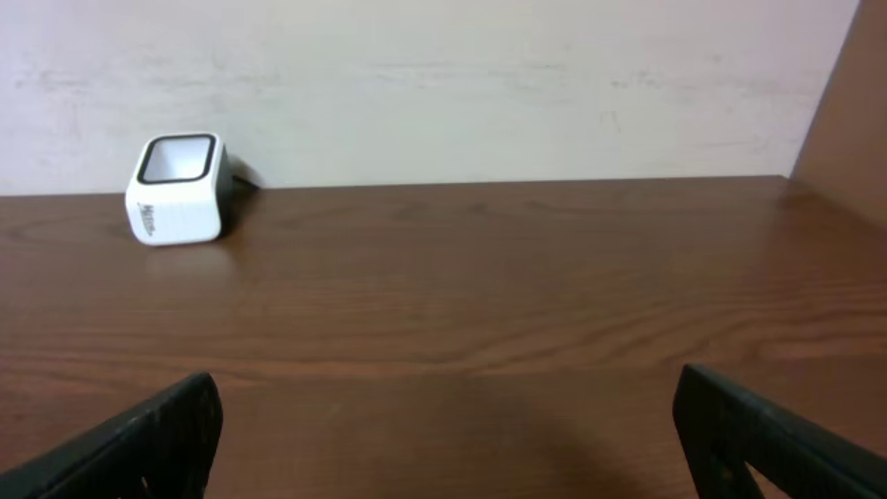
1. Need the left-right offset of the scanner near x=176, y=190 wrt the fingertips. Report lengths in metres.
left: 0.265 m
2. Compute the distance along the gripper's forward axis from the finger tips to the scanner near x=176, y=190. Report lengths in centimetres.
35.6 cm
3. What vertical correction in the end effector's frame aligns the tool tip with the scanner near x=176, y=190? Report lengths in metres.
down: 0.062 m
